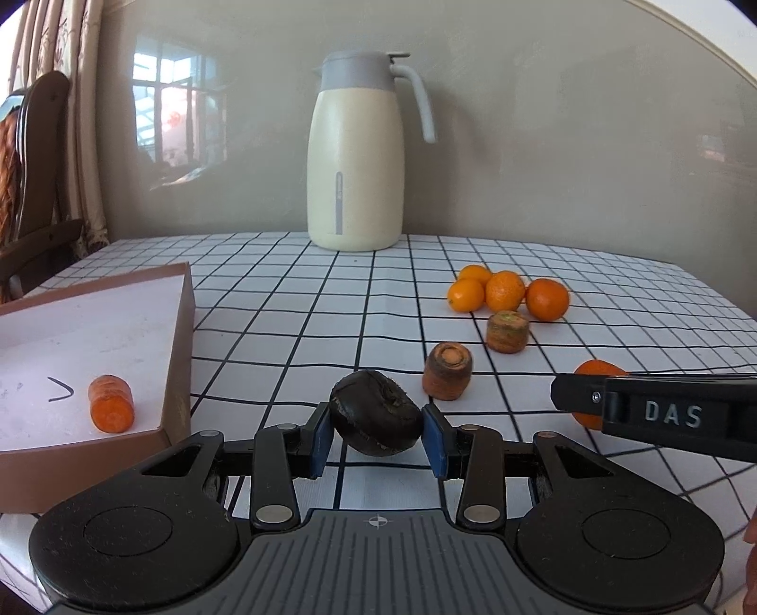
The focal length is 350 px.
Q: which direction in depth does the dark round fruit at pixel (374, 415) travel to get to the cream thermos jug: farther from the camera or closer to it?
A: Farther
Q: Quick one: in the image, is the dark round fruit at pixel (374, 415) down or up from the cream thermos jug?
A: Down
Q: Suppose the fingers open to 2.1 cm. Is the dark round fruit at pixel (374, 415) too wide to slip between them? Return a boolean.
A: True
